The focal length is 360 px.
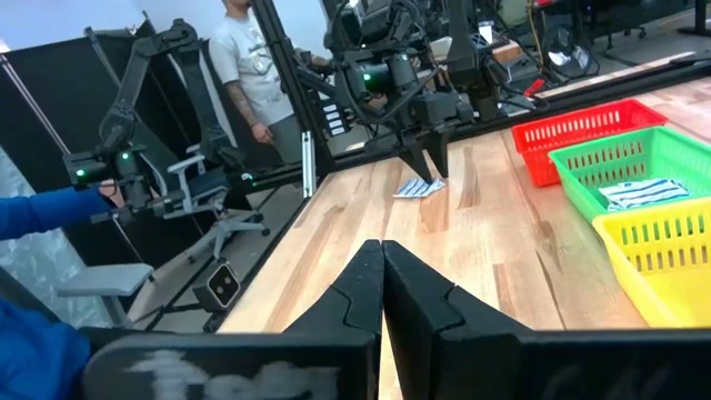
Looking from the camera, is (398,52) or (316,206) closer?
(398,52)

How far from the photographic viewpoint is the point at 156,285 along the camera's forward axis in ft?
9.235

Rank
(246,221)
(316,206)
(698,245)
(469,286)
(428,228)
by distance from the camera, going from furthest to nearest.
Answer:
1. (246,221)
2. (316,206)
3. (428,228)
4. (469,286)
5. (698,245)

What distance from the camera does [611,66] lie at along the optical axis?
3.274 meters

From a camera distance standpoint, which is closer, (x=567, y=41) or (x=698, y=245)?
(x=698, y=245)

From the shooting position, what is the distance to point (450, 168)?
619 mm

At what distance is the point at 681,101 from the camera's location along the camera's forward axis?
0.542 metres

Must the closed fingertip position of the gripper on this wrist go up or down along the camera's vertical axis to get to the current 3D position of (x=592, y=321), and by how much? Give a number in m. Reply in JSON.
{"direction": "down", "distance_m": 0.074}

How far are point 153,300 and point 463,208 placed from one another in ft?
8.940

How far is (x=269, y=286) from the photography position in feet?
1.578

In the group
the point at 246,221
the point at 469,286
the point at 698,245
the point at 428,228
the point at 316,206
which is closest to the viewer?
the point at 698,245

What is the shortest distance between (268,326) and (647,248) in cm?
36.3

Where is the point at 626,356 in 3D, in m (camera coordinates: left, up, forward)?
(-0.027, -0.016, 0.036)

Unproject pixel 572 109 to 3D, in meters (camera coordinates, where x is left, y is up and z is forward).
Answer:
(-0.405, 0.166, 0.664)

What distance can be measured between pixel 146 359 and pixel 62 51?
3.277 metres

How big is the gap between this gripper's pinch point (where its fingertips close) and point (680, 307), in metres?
0.270

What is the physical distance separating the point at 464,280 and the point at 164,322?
2.379 meters

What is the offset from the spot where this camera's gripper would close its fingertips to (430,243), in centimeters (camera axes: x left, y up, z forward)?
(-8.3, -3.6, 33.1)

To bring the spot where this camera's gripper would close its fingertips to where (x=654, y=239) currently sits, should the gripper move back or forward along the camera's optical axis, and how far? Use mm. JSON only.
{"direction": "forward", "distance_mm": 168}

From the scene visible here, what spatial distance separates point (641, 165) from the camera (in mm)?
396

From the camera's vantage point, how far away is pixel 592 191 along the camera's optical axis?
1.344 feet

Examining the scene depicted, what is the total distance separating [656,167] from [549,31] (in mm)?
3751

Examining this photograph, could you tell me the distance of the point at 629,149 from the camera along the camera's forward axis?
39.6 centimetres

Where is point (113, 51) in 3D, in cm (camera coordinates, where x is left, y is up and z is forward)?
(180.7, 111.0, 269.7)

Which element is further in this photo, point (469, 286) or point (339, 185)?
point (339, 185)

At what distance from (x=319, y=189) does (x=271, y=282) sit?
0.308 m

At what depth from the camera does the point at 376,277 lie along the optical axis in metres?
0.079
